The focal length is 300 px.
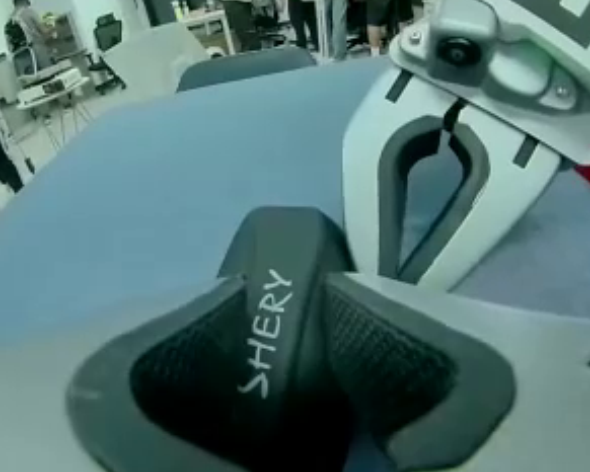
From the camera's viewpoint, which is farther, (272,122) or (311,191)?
(272,122)

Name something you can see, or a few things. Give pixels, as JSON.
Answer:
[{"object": "case", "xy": [280, 325]}]

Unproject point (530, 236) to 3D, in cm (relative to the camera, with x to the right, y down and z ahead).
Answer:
(16.3, 1.0, 19.2)

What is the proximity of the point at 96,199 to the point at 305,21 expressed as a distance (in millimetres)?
3536

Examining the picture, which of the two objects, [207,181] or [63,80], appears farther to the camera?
[63,80]

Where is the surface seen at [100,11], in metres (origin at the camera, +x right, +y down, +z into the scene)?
(-3.245, -3.390, 3.485)

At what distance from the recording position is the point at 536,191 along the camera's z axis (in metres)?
0.111

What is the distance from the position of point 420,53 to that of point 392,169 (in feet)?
0.176

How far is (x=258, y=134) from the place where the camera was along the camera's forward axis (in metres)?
0.356

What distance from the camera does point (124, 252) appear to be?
10.04 inches

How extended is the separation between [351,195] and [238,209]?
151 millimetres

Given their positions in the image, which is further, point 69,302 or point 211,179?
point 211,179

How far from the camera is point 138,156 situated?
36.4 cm

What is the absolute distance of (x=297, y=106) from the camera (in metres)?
0.393

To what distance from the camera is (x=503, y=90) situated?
100 mm

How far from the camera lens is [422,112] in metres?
0.123

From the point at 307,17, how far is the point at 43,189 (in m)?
3.495

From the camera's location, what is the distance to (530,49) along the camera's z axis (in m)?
0.087
